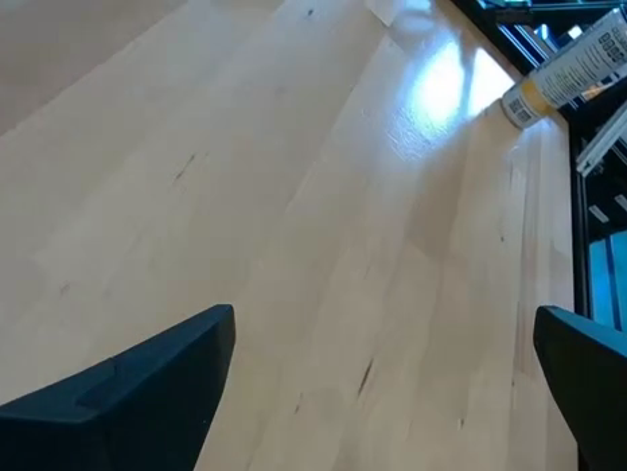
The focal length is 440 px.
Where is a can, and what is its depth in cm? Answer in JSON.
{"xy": [612, 42], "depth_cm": 46.0}
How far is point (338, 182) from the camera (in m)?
0.33
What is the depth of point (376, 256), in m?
0.33
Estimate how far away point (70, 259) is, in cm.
20.9
